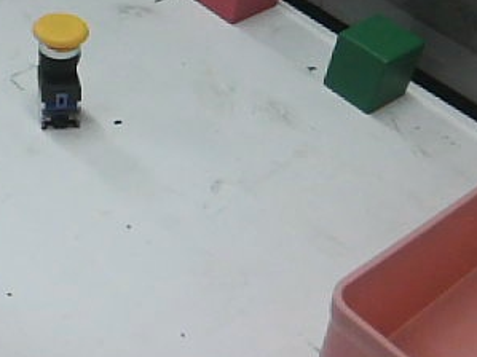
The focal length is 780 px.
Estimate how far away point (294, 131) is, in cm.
60.5
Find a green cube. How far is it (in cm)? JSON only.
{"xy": [375, 56], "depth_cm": 59.2}
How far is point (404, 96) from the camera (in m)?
0.640
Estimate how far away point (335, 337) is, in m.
0.376
